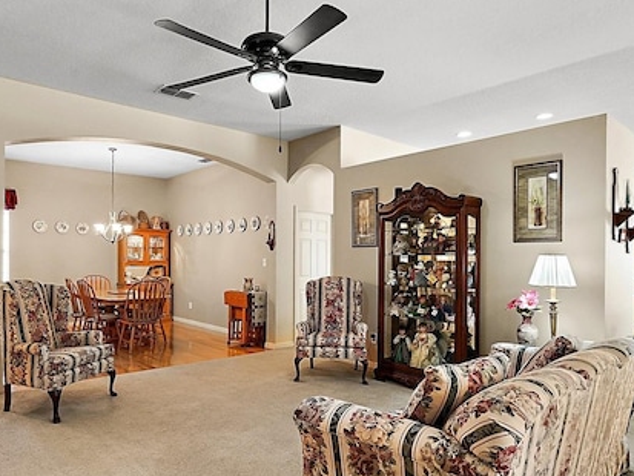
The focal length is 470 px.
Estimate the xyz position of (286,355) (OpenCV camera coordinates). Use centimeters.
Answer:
(-41, 154, 608)

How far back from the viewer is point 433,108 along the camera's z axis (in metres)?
5.37

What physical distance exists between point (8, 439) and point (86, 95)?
3.39m

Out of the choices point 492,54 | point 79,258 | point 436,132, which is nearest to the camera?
point 492,54

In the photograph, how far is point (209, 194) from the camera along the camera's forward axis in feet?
28.0

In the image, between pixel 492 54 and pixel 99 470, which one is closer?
pixel 99 470

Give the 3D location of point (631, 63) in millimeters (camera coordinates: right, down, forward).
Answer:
(2596, -1433, 4227)

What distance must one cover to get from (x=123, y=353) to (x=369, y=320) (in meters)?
3.22

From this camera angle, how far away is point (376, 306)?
5.65m

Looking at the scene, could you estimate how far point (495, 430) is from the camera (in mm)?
1528

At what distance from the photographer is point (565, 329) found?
170 inches

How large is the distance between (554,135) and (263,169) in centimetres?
356

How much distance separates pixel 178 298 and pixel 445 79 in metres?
6.63

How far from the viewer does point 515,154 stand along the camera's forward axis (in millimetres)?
4649

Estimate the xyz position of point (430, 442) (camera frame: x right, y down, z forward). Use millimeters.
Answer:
(402, 734, 1681)

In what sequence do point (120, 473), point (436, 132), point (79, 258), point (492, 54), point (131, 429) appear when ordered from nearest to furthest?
point (120, 473) < point (131, 429) < point (492, 54) < point (436, 132) < point (79, 258)

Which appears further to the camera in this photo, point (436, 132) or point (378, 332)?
point (436, 132)

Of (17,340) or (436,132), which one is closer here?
(17,340)

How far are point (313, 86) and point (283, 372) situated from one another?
3.02 m

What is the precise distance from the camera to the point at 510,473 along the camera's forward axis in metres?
1.53

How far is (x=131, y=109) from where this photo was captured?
5239 millimetres

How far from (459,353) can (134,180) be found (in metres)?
7.18

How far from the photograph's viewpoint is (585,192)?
4237mm
